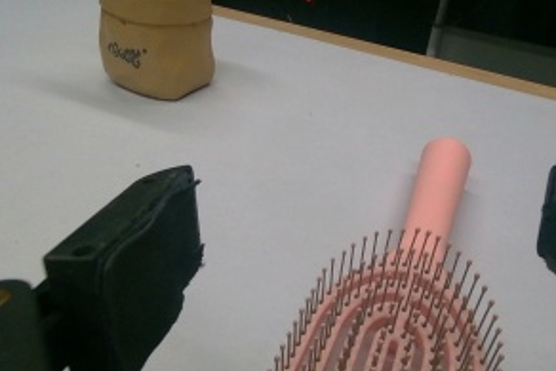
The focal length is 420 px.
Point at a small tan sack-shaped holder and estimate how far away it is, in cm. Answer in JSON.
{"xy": [157, 16], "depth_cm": 27.7}
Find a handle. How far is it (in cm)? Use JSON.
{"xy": [446, 160], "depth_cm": 23.3}
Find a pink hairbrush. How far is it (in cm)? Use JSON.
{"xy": [395, 326], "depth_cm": 16.0}
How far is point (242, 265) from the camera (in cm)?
19.1
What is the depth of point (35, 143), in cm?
25.1
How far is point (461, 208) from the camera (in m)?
0.243
